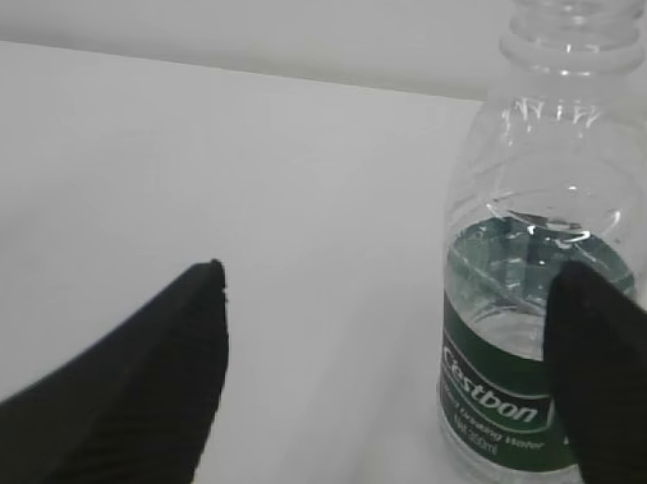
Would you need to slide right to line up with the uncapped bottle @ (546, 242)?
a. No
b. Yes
b
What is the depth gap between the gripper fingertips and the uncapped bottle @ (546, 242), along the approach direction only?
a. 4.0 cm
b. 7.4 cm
a
